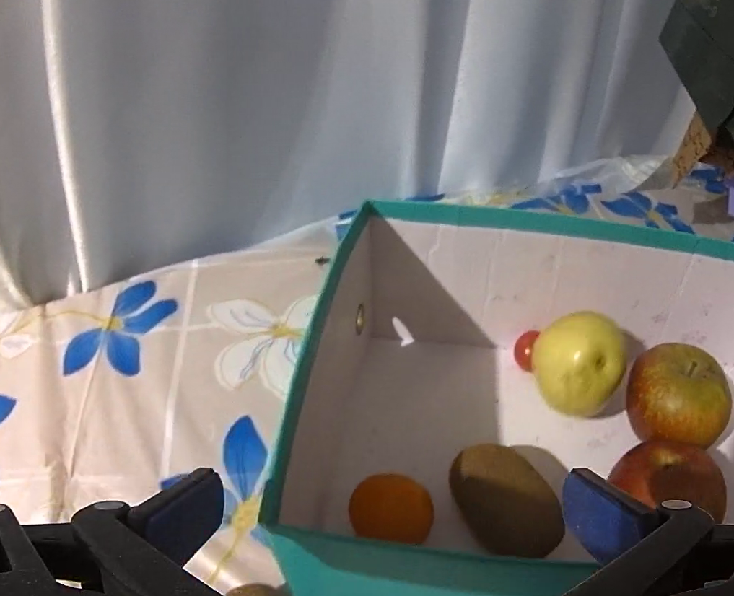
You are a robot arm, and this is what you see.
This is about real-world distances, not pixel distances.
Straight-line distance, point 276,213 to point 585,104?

The distance from point 276,213 to point 585,104 is 33.6 cm.

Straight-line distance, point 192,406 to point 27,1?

The distance from point 192,406 to point 27,1 is 30.4 cm.

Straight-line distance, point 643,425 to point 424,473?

The distance from point 643,425 to point 424,473 is 13.1 cm.

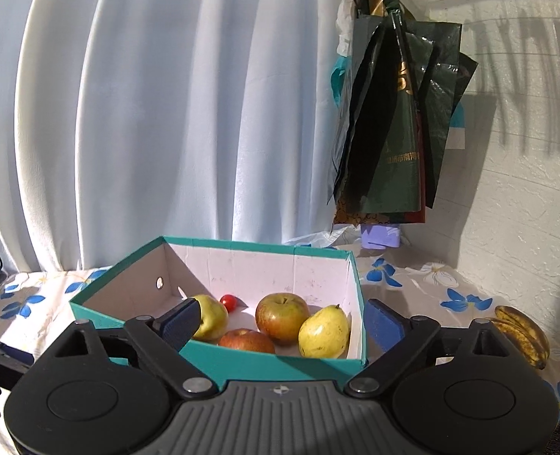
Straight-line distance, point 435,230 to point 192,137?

The distance from point 435,230 to point 192,137 is 56.6 cm.

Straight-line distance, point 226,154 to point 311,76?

The distance from point 226,154 to point 311,76 is 25.4 cm.

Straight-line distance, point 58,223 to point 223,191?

The distance from point 58,223 to point 223,191 is 37.3 cm.

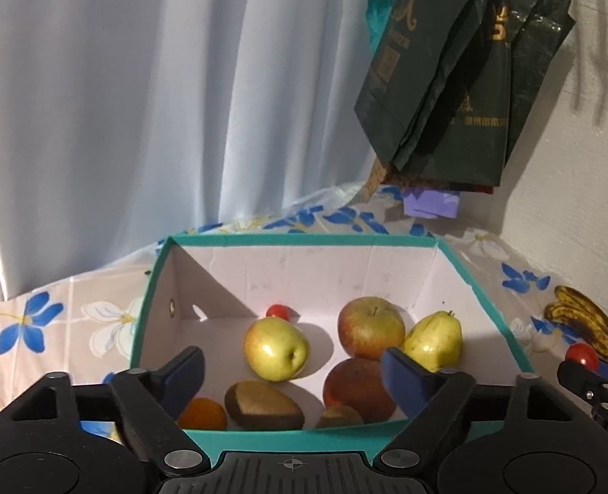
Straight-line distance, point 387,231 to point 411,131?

The distance from point 387,231 to point 411,131 is 23.1 cm.

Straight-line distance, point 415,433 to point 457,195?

The distance from point 415,433 to point 457,195 is 48.3 cm.

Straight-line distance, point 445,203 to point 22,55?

The distance from point 445,203 to point 22,55 is 57.0 cm.

